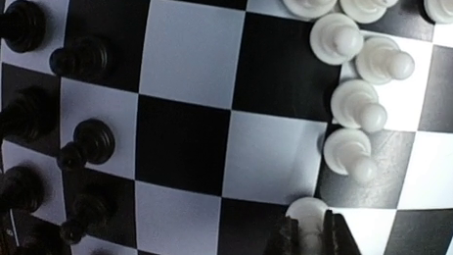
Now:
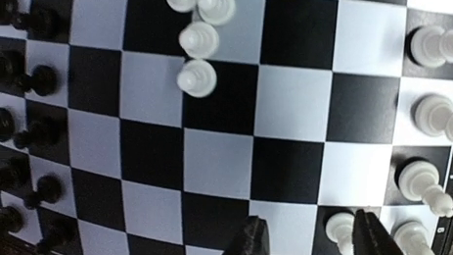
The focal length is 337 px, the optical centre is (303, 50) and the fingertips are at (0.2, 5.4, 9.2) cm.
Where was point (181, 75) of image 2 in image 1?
[329, 150]
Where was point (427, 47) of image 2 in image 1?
out of view
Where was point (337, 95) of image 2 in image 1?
out of view
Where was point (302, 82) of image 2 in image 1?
out of view
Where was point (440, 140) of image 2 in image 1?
out of view
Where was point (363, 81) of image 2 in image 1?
out of view
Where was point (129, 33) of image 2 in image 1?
[244, 88]
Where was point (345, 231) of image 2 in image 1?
out of view
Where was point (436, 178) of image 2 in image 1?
out of view
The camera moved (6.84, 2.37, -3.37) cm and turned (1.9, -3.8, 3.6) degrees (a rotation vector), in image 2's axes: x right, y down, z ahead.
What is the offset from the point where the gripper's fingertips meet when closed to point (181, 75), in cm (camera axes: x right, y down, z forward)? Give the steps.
Match in image 1: (329, 150)
Lens distortion: small
Corrected for the turn = (329, 150) rotated by (-1.9, 3.8, -3.6) degrees = (359, 161)
Shift in x = 359 - 181 = 178 px
Pixels from centre = 359 - 303 = 56 px
Depth = (focal length * move right - pixels from centre * move ahead) / shift = (337 * 6.84 - 56 * (-3.37)) / 178 = (2305.08 - (-188.72)) / 178 = 2493.8 / 178 = 14.0 cm
Right of the camera: about -5.3 cm
Down from the camera: about 1.1 cm
Offset = (right, down, depth) - fingertips = (-5.3, 1.1, 14.0) - (0.2, 5.4, 9.2) = (-5.5, -4.3, 4.8) cm
Between the fingers? no
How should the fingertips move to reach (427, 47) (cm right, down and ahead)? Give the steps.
Match in image 1: out of view, so can't triangulate
Estimated depth: about 13.6 cm
Right of the camera: about 5.2 cm
Down from the camera: about -0.1 cm
Offset = (right, down, depth) - fingertips = (5.2, -0.1, 13.6) - (0.2, 5.4, 9.2) = (5.0, -5.5, 4.4) cm
Between the fingers? no
